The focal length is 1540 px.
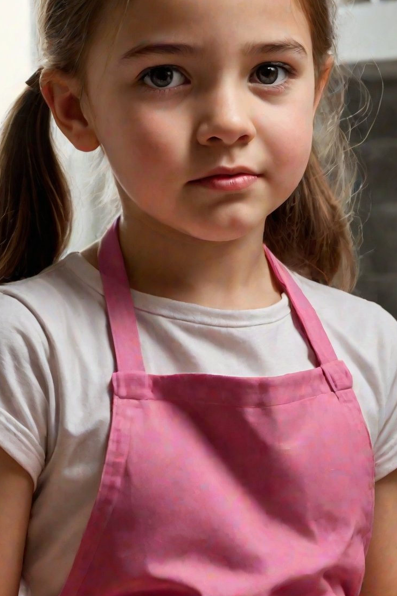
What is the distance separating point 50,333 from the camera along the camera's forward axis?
1.07 metres

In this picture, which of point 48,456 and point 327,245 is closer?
point 48,456

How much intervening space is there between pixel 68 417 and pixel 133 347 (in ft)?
0.26

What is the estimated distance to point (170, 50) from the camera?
1.02 meters

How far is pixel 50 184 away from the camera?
126 cm

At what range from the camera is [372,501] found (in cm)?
115

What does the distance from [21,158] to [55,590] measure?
0.39 m

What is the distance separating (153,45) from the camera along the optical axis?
3.35ft

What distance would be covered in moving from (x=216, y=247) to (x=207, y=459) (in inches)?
6.8

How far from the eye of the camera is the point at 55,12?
118 cm

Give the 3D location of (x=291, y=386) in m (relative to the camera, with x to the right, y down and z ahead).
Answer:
(0.07, 0.06, 1.12)

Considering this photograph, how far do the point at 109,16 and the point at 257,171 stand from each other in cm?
15

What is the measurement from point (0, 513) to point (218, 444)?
16 cm

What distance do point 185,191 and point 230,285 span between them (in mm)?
149

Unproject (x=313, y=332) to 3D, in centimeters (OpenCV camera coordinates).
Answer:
(9, 3, 118)

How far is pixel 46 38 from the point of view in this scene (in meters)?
1.20

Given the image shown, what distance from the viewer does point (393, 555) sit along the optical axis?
1.23m

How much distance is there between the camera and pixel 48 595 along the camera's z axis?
1041mm

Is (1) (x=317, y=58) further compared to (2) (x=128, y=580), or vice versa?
(1) (x=317, y=58)

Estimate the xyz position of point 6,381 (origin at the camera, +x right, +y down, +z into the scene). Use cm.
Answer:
(-13, 6, 104)
